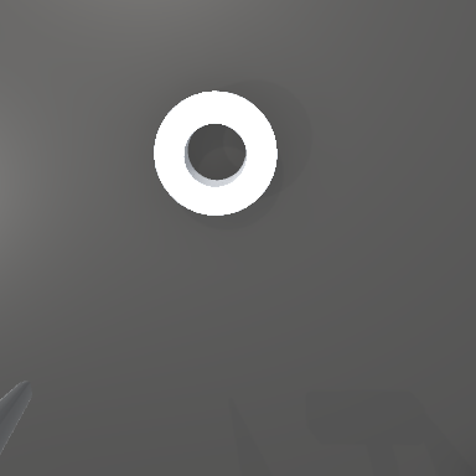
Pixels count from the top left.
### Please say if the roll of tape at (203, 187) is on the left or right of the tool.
left

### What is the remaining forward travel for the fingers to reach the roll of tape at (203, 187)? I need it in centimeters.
13.9 cm

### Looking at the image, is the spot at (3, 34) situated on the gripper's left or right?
left

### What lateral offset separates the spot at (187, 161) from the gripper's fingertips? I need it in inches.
left 1.0 in

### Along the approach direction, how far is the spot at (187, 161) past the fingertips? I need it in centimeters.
15.1 cm

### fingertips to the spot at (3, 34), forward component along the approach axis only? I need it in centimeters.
16.3 cm

